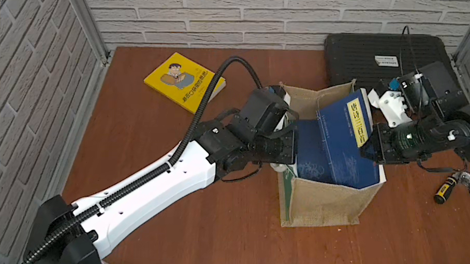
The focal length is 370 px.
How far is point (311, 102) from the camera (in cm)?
86.9
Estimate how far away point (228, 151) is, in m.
0.538
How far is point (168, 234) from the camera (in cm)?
86.7
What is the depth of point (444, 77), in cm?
53.9
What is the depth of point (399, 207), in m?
0.915
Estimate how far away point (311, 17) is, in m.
1.165
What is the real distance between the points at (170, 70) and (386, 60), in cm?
66.1
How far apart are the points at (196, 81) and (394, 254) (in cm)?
70.3
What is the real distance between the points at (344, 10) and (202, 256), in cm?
79.2
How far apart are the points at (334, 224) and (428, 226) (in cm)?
22.4
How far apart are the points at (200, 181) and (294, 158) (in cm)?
21.0
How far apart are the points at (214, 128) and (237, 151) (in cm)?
5.0
